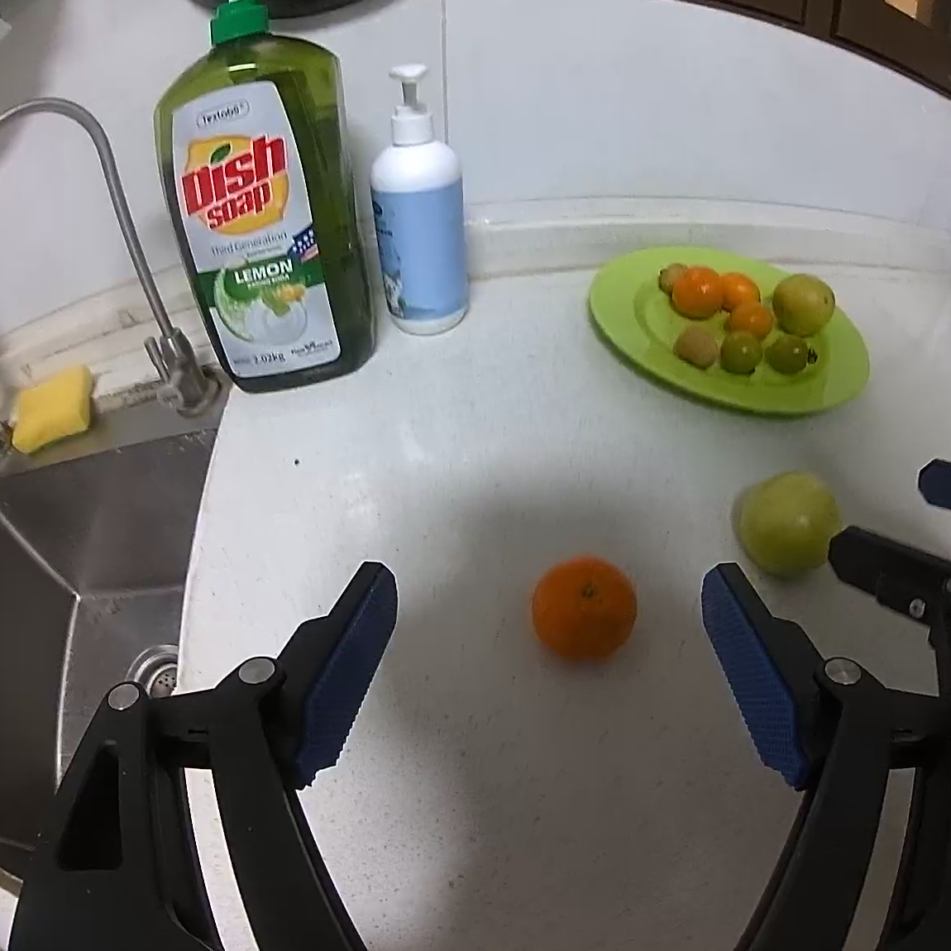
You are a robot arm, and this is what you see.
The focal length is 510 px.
Q: Which is at a greater distance from the camera, the big dish soap bottle at (x=270, y=206) or the loose orange at (x=585, y=607)?
A: the big dish soap bottle
Q: Could you tell me the width of the loose orange at (x=585, y=607)?
A: 4.1 cm
Q: Let me check the distance from the green plate at (x=829, y=388) to the loose orange at (x=585, y=607).
A: 23.9 cm
Q: How far does the big dish soap bottle at (x=270, y=206) sit from the white-and-blue pump bottle at (x=423, y=222)?
A: 9.8 cm
